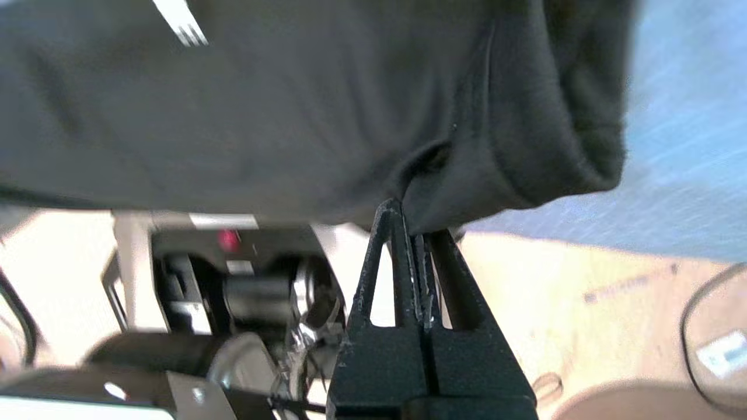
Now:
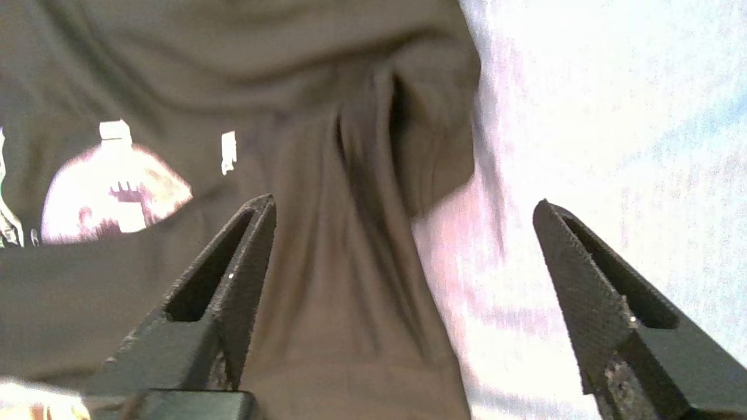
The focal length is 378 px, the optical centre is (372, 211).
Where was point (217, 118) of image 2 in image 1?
out of view
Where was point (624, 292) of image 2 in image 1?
on the gripper
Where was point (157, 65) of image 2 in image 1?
out of view
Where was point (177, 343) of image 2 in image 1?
on the gripper
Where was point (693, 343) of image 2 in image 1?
on the gripper
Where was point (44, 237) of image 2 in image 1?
out of view
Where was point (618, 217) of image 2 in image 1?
out of view
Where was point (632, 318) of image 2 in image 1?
on the gripper
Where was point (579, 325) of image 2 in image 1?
on the gripper
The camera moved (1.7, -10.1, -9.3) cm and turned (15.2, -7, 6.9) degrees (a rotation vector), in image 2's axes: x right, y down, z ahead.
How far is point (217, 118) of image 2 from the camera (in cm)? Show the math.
Same point in image 1: out of view, so can't triangulate
Depth by eye ≈ 19.5 cm
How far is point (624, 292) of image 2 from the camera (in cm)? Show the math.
Same point in image 1: it moves with the camera, so can't triangulate
Depth by eye ≈ 8.0 cm
